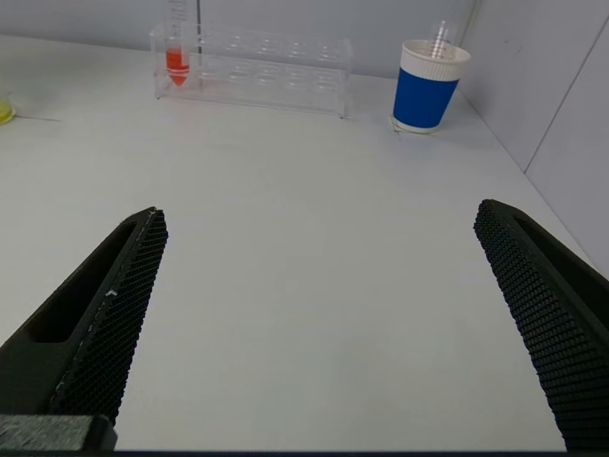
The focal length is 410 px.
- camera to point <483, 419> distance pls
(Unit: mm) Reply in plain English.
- That's 226 mm.
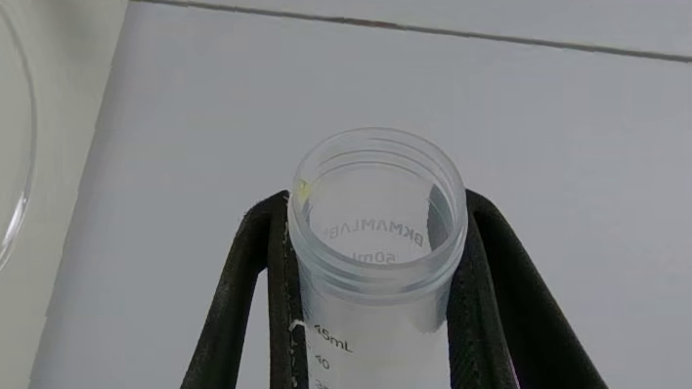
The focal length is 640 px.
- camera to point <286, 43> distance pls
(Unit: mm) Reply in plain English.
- That's 465 mm.
